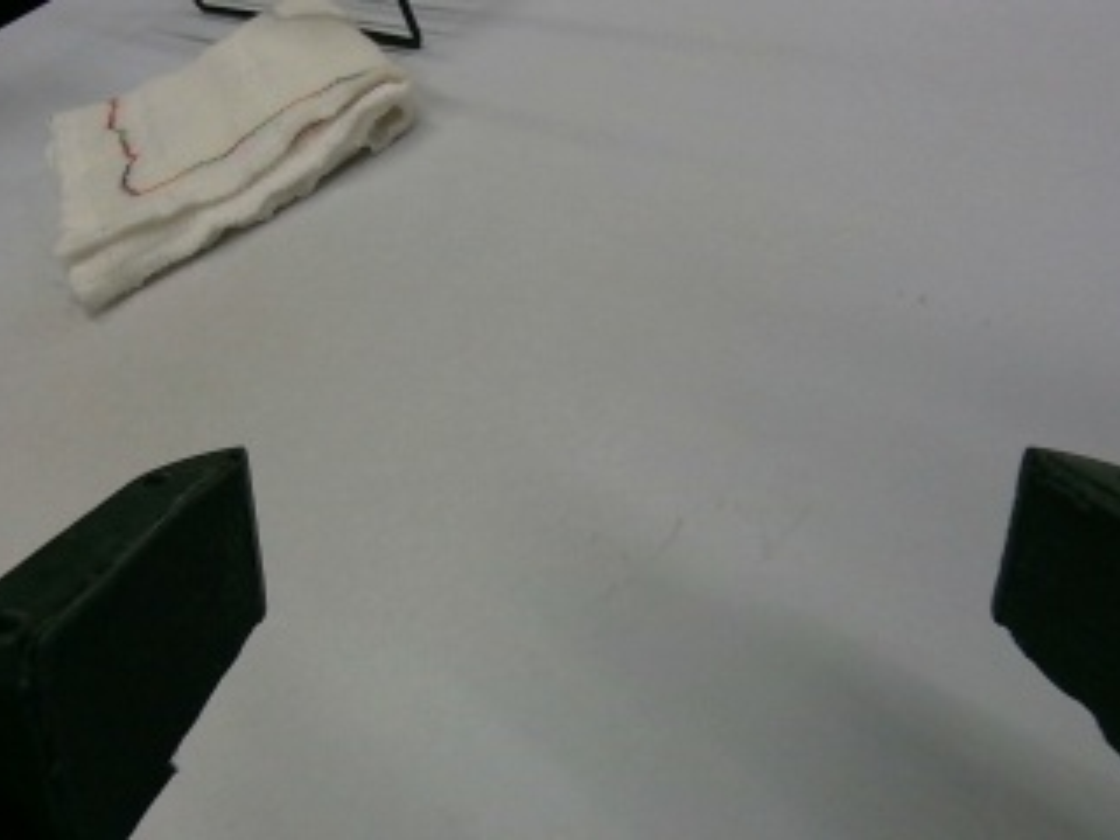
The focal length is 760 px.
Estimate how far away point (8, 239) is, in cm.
31.3
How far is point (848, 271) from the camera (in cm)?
19.0
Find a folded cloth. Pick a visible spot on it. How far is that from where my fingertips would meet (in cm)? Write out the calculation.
Where the fingertips would meet: pixel (614, 478), depth: about 11.2 cm
Folded cloth: pixel (218, 148), depth: about 28.1 cm
Forward = object depth - fingertip depth = 28.1 - 11.2 = 16.9 cm
Right of the fingertips: about -13.4 cm
Down from the fingertips: about -11.0 cm
Straight-line distance = sqrt(forward^2 + right^2 + down^2) = sqrt(16.9^2 + (-13.4)^2 + (-11.0)^2) = 24.2 cm
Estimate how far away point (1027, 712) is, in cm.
12.2
